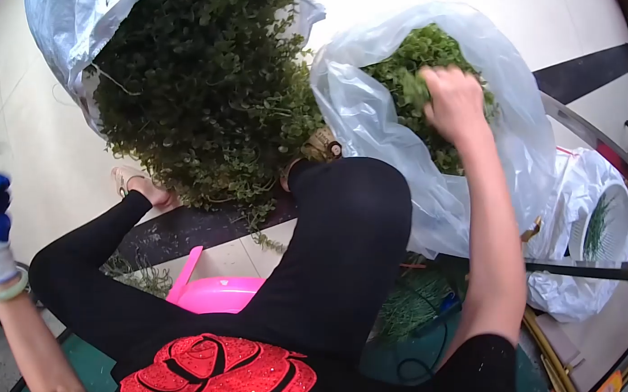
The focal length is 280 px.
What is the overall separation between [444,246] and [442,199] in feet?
0.282

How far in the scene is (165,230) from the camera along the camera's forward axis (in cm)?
74.3

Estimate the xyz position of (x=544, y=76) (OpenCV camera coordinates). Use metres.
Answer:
(0.818, -0.398, 0.640)

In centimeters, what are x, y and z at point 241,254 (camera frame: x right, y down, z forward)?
(-20.6, 17.0, 76.5)

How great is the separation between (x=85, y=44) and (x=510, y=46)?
539 mm

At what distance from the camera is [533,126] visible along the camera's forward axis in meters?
0.371

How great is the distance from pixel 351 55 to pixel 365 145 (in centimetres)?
13.0

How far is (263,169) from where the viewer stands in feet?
2.102

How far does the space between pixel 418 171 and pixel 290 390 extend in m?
0.360

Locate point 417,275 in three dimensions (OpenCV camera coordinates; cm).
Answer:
(30.0, 23.0, 73.8)

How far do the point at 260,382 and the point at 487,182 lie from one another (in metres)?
0.329

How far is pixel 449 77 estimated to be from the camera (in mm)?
323

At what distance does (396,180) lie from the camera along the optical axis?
29.4cm

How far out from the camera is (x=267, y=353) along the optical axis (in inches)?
9.33

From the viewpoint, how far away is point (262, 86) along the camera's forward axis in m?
0.523

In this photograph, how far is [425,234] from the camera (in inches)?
18.05

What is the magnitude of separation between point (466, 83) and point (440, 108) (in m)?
0.055

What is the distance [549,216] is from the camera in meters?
0.478
